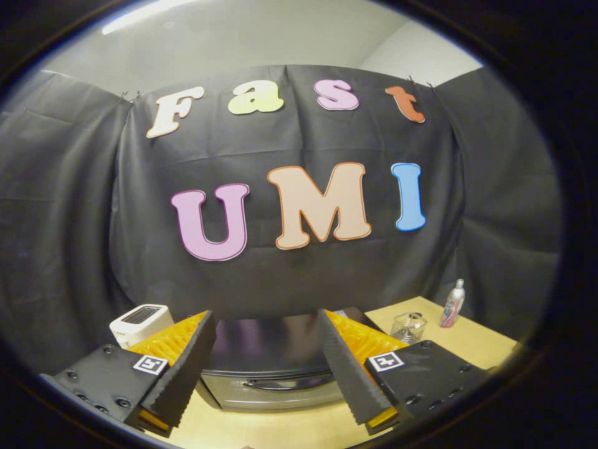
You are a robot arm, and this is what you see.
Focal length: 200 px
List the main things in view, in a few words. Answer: Colorful letters, black curtain, gripper jaws, white appliance, dark box with handle, clear container, bottle, table
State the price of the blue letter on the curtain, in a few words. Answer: Can't tell from the photo
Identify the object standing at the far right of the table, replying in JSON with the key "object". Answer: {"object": "bottle"}
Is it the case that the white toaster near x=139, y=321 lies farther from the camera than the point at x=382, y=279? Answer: No.
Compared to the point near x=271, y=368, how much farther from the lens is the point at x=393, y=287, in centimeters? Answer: 39.7
